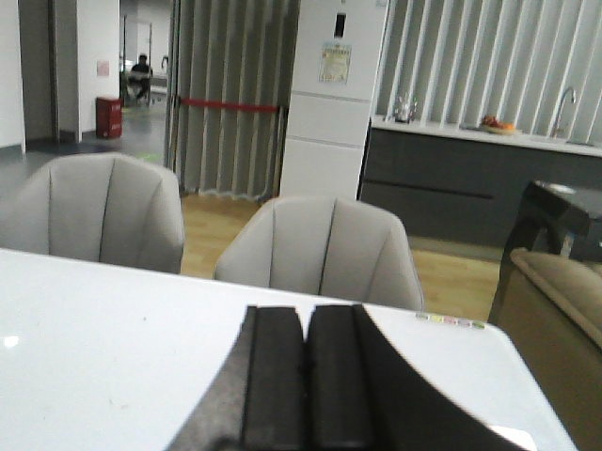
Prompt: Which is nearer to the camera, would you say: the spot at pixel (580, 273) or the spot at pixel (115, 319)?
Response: spot at pixel (115, 319)

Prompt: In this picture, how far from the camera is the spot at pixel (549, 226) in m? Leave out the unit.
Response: 1.97

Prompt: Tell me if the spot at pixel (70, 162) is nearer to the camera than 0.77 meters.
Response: no

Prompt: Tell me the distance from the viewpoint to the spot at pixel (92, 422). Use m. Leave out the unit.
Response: 0.59

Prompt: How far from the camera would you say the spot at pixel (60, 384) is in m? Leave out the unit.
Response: 0.64

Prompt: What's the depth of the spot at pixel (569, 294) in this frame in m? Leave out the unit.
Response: 1.42

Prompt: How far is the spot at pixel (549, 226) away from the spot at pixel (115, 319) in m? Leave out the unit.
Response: 1.81

